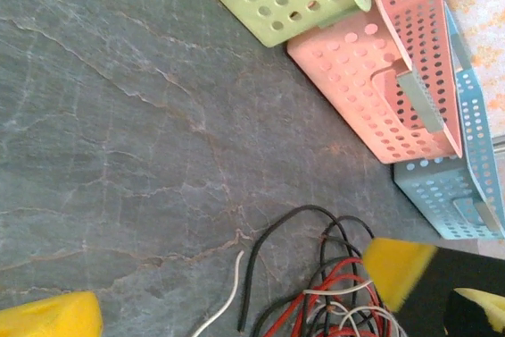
Which way must you shift to be aligned with the blue basket at pixel (455, 192): left or right?
right
From the tips of the fingers, how far forward along the approach axis is the blue basket at pixel (455, 192), in inches?
11.3 in
Tell me how to nudge the arm so it's aiming right at the perforated green basket at pixel (279, 0). Use inches.
0.2 in right and 3.0 in up
How far forward of the tool tip is the perforated green basket at pixel (279, 0), along the tool axis, in inches?
7.4 in
